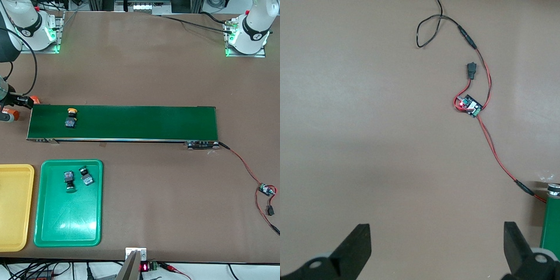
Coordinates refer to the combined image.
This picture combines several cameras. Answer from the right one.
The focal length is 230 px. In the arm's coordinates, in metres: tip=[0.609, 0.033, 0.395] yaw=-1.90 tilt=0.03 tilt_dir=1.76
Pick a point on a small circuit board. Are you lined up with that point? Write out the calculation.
Small circuit board: at (469, 105)
Spot straight below the gripper: (452, 151)
Offset right in the image ≈ 0.042 m
Offset up in the image ≈ 0.110 m
Image right, in the arm's axes = (cos(yaw), sin(yaw)) = (cos(-1.90), sin(-1.90)) = (-0.323, -0.946)
Image up, in the arm's axes = (-sin(yaw), cos(yaw)) = (0.946, -0.323)
Move = offset right × image right + offset up × image up = 0.042 × (-0.323, -0.946) + 0.110 × (0.946, -0.323) = (0.090, -0.075) m
Goal = tip + move = (0.609, 0.033) + (0.090, -0.075) = (0.699, -0.042) m
Distance to move = √(0.090² + (-0.075)²) = 0.117 m
Lined up (within 0.02 m)? 0.117 ≥ 0.02, so no
